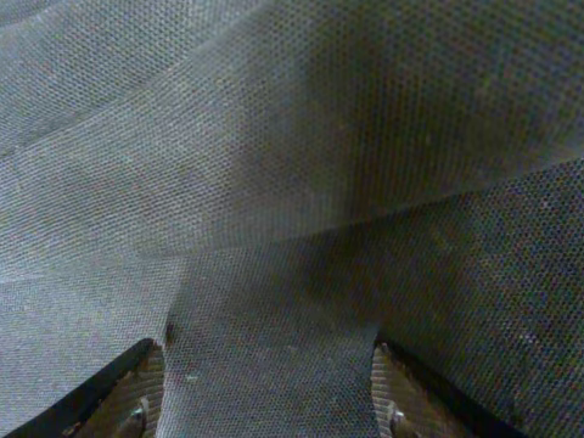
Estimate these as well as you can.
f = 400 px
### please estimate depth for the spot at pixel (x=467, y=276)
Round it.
9 cm.

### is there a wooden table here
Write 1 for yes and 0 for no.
0

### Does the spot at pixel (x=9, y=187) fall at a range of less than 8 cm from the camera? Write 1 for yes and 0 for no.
0

